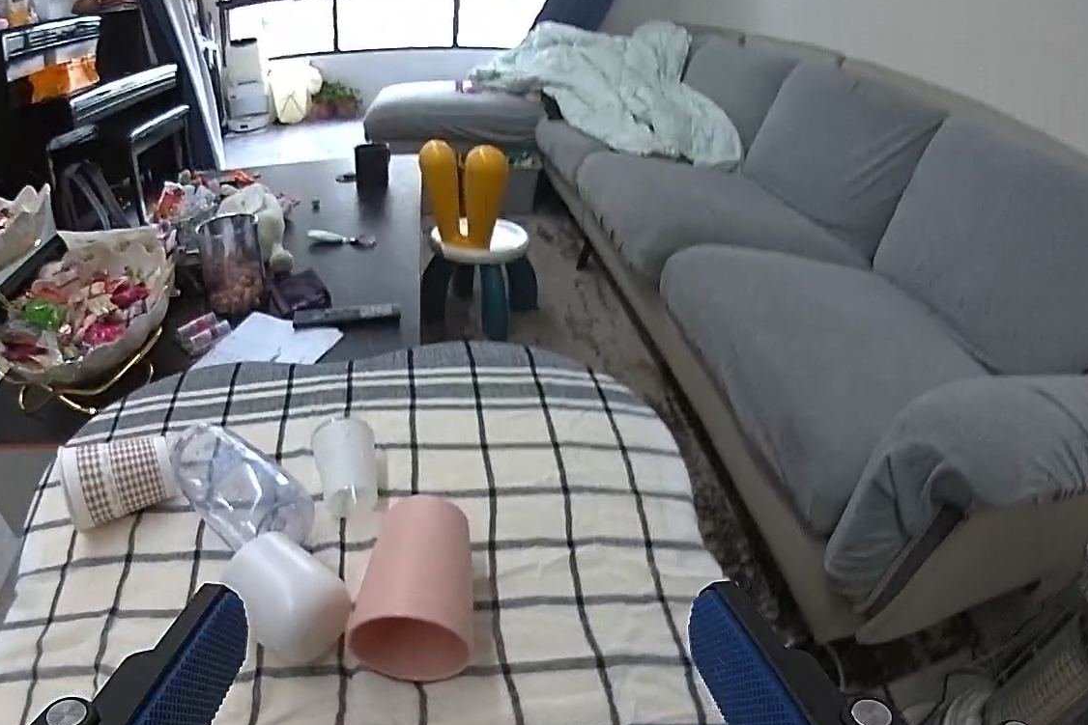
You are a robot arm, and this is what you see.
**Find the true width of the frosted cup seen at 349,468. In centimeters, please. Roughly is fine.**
5 cm

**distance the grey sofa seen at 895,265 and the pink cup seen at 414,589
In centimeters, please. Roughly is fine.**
136 cm

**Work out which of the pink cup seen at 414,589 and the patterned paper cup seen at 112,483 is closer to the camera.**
the pink cup

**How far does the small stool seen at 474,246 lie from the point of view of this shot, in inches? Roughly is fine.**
57 in

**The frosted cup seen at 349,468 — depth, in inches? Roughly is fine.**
17 in

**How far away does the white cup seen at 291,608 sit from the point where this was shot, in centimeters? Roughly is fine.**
33 cm

